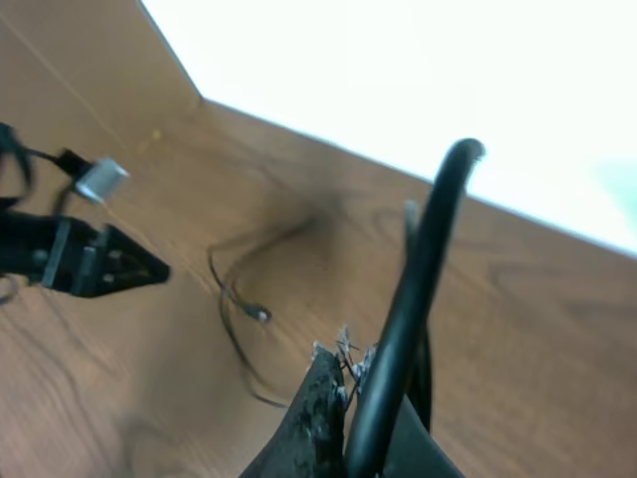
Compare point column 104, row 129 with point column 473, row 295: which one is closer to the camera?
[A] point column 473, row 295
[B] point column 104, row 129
[A] point column 473, row 295
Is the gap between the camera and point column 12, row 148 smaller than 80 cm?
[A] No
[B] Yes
[B] Yes
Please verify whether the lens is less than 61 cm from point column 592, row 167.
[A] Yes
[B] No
[A] Yes
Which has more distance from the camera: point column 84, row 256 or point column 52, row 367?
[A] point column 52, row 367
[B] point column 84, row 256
[A] point column 52, row 367
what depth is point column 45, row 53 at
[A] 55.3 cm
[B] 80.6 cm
[B] 80.6 cm
